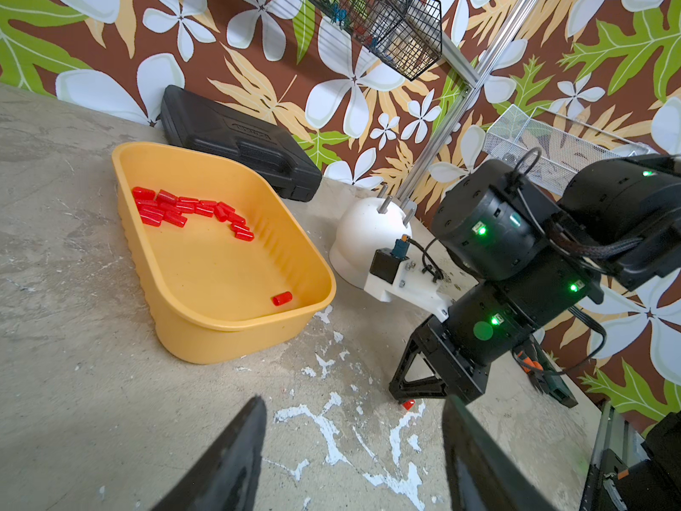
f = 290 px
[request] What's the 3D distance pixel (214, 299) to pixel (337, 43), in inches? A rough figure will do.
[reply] Just about 21 in.
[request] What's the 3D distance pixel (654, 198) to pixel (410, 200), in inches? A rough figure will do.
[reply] Just about 33 in.
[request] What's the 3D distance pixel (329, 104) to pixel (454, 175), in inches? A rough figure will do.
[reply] Just about 18 in.
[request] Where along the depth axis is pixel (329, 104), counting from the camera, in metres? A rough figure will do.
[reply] It's roughly 0.66 m from the lens.
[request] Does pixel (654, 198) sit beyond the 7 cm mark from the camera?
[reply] Yes.
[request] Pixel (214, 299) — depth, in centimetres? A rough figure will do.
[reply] Somewhere near 29 cm.
